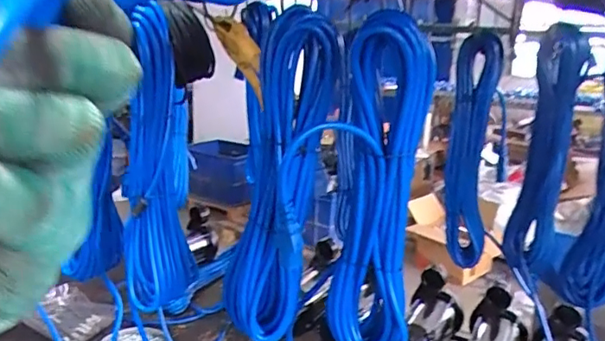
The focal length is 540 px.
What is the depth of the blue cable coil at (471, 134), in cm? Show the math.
Edge pixels: (482, 30), (457, 265)
Real span ≈ 35.0 cm
Span in the image = √((482 - 457)² + (265 - 30)²) = 236 px
Depth = focal length · real span / span in the image = 540 · 35.0 / 236 = 80.1 cm
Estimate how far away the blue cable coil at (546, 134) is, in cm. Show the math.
Edge pixels: (573, 25), (529, 276)
Real span ≈ 36.3 cm
Span in the image = √((573 - 529)² + (276 - 25)²) = 255 px
Depth = focal length · real span / span in the image = 540 · 36.3 / 255 = 76.9 cm
